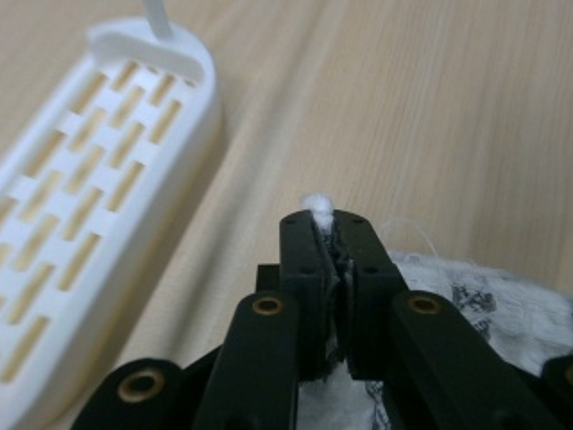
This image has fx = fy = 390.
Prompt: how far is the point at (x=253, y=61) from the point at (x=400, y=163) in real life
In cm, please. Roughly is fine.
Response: They're about 8 centimetres apart.

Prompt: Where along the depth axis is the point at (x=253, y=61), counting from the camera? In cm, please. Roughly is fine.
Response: Depth: 19 centimetres.

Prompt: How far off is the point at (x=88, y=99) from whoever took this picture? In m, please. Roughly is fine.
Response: Approximately 0.16 metres.

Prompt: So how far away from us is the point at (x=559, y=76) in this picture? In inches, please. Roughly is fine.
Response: Maybe 7 inches.

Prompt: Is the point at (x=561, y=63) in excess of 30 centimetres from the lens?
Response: no

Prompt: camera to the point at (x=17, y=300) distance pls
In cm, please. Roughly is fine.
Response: Approximately 13 centimetres.

